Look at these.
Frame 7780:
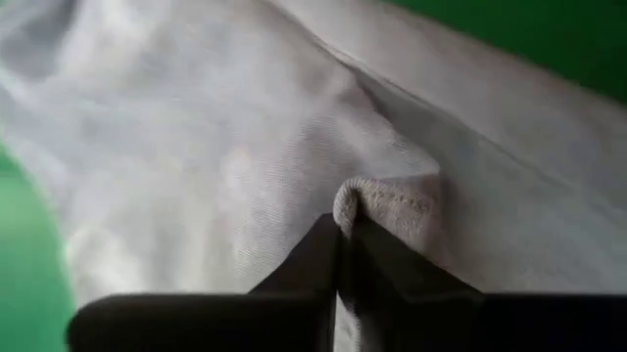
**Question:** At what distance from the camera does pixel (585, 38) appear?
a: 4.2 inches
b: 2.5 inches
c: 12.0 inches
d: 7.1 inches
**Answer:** a

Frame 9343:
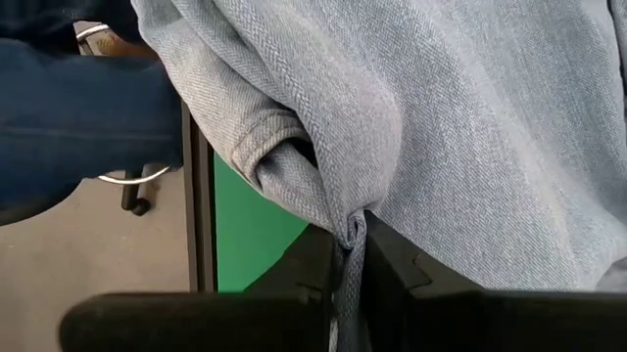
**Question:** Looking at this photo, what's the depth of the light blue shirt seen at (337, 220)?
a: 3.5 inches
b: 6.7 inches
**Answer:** a

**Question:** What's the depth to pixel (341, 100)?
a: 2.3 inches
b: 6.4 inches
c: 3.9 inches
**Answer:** c

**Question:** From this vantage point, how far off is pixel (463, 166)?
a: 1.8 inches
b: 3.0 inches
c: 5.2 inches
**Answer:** c

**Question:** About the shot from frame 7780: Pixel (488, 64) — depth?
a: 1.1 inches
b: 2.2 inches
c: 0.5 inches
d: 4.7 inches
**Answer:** d

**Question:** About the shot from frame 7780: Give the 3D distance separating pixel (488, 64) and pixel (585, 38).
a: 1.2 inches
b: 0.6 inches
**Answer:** a

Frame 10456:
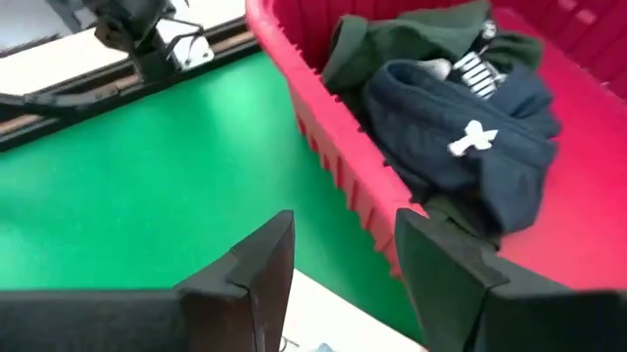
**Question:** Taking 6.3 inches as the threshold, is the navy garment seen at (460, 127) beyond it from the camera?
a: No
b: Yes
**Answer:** b

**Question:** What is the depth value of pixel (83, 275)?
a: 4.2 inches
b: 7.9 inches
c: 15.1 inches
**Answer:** c

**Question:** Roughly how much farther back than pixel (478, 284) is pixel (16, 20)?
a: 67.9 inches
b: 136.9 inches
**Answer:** a

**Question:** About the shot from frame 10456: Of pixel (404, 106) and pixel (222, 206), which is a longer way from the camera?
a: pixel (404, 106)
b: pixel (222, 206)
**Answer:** b

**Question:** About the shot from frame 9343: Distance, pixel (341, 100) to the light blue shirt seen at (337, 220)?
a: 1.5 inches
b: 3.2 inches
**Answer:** a

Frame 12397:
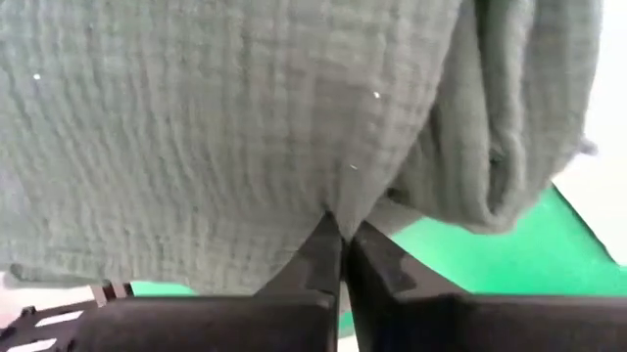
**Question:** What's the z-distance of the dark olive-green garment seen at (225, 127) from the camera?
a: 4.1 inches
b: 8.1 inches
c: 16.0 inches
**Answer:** a

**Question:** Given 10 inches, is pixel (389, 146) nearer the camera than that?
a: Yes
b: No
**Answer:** a

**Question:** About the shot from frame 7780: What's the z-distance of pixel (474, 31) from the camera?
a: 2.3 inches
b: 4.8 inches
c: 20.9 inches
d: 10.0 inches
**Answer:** b

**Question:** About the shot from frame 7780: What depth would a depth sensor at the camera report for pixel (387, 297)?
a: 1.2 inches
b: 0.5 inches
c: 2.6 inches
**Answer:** c

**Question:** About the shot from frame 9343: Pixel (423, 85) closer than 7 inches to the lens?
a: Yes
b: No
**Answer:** a

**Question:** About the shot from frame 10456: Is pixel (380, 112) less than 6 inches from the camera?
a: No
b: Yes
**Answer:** a

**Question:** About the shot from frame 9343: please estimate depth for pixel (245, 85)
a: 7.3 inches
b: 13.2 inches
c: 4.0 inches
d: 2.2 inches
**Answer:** c

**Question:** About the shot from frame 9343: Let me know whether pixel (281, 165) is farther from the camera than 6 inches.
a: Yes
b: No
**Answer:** b

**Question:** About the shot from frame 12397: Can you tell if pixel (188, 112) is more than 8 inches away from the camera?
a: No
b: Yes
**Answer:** a

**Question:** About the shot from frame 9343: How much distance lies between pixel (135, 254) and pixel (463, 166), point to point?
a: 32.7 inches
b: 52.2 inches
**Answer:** b

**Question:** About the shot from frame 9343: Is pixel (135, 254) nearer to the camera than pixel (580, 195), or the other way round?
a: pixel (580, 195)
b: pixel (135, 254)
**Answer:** a

